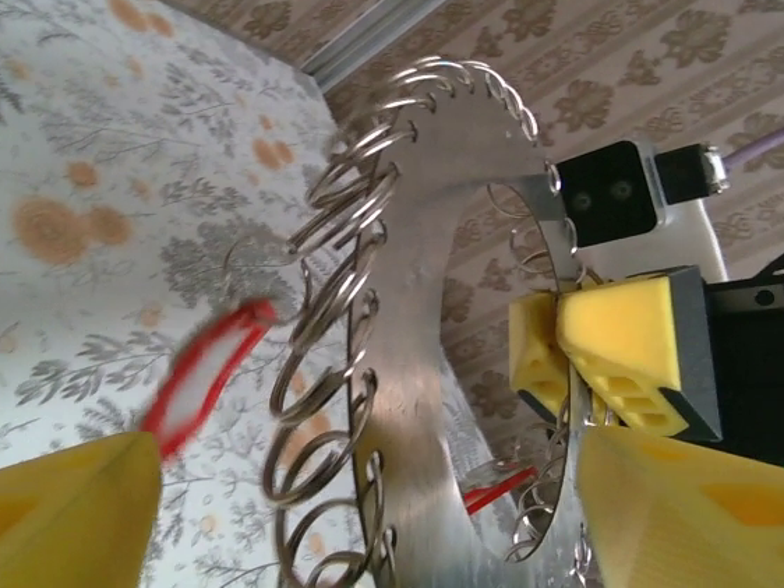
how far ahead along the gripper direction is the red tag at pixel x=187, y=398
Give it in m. 0.200 metres.
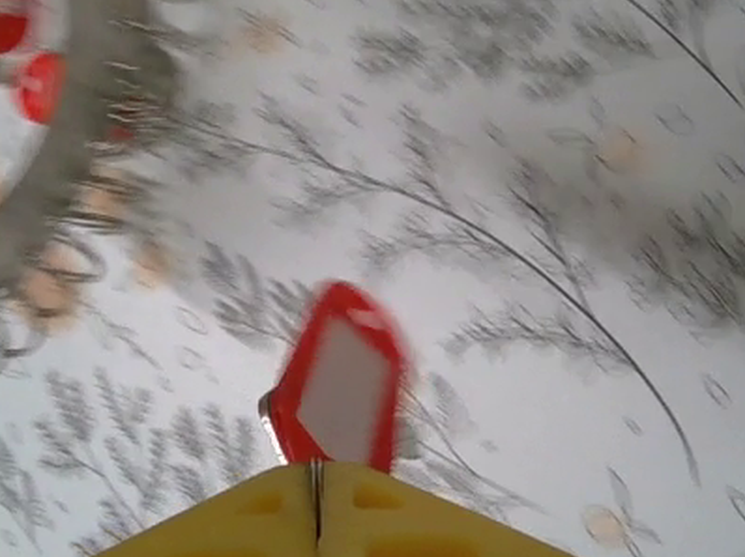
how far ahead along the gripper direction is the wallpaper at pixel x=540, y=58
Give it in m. 0.104 metres.
